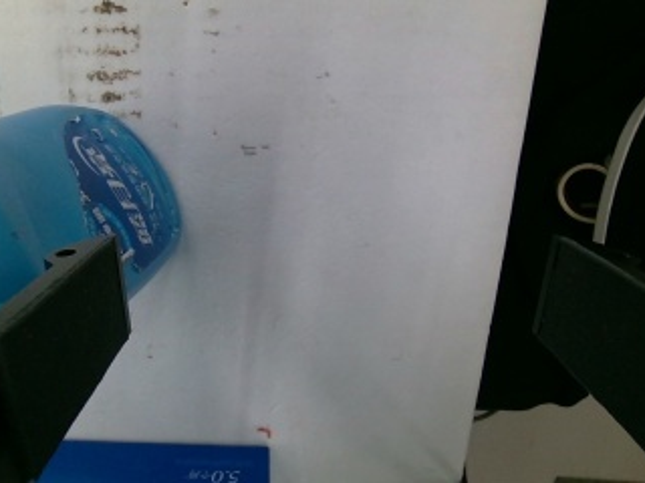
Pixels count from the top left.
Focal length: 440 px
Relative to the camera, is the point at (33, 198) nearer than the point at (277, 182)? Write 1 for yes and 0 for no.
1
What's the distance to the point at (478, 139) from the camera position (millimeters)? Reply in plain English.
Looking through the camera, the point at (478, 139) is about 269 mm away.
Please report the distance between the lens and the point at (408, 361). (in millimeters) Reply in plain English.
From where the picture was taken, the point at (408, 361) is about 300 mm away.
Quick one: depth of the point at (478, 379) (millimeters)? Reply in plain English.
The depth of the point at (478, 379) is 311 mm.
